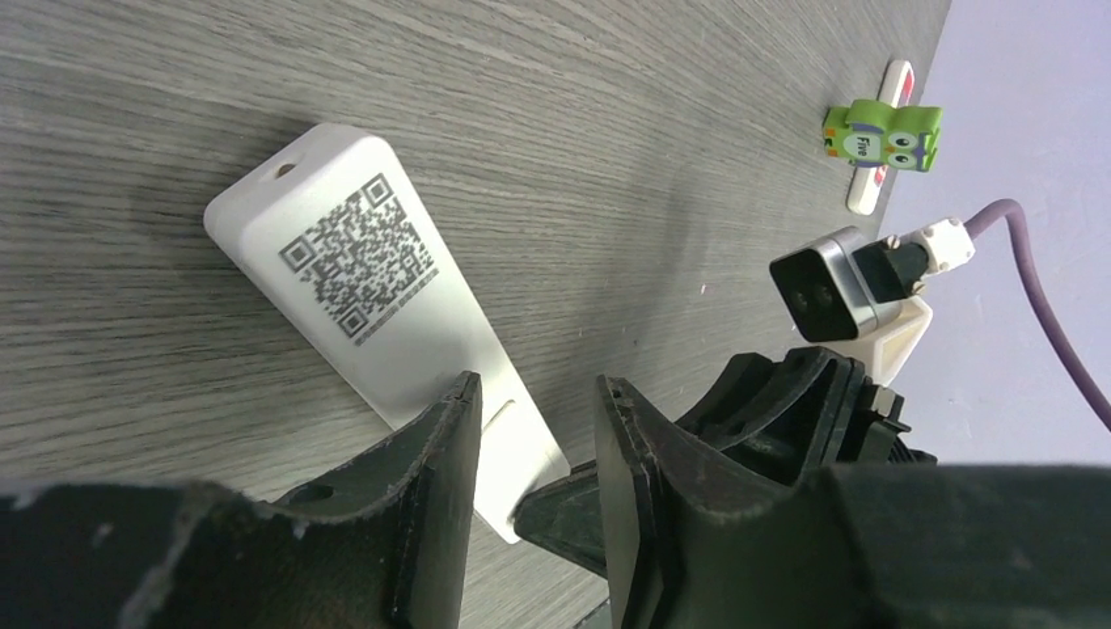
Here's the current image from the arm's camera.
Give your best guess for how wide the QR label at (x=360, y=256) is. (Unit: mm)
25 mm
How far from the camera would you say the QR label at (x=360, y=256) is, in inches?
4.5 in
